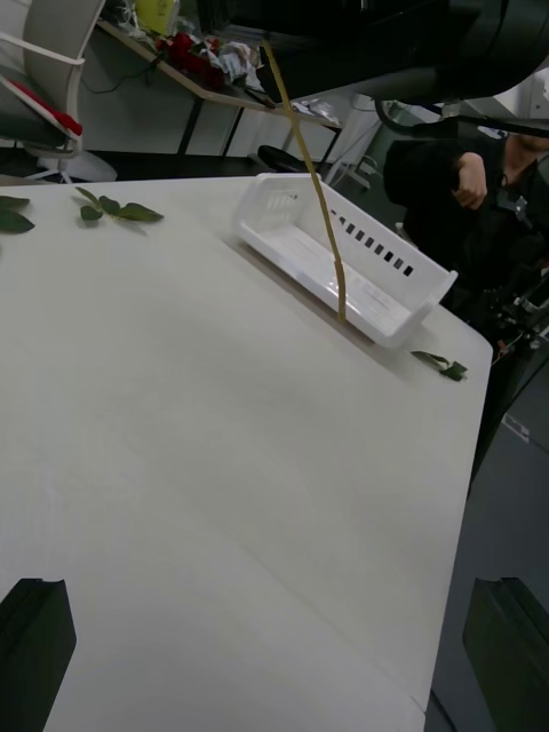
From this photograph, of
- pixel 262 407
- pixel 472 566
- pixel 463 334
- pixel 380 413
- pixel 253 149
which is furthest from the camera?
pixel 253 149

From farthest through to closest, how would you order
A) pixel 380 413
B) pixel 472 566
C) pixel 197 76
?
pixel 197 76
pixel 472 566
pixel 380 413

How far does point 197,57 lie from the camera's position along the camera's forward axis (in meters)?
1.846

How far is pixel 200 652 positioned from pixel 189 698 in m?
0.027

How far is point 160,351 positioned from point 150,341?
0.017m

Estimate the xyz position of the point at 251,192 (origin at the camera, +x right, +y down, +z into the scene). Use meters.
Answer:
(-0.036, -0.297, 0.764)

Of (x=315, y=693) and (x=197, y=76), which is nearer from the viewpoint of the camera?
(x=315, y=693)

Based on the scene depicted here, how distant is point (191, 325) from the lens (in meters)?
0.566

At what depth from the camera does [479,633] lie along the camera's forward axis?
103 mm

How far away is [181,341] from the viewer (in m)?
0.533

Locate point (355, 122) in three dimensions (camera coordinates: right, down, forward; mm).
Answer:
(706, -2073, 3785)

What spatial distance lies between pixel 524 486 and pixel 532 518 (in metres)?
0.204

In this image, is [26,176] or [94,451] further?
[26,176]

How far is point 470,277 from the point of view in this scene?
1.179 metres

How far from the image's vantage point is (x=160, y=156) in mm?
3066

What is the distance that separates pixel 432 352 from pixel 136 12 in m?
2.212

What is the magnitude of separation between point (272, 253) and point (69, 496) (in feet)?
1.763

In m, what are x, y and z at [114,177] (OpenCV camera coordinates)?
(-0.848, -1.021, 2.409)

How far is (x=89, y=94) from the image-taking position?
2.332m

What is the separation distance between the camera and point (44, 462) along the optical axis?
0.348 meters

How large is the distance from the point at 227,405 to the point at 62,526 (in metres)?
0.212

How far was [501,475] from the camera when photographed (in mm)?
2165

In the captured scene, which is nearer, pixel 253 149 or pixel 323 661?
pixel 323 661
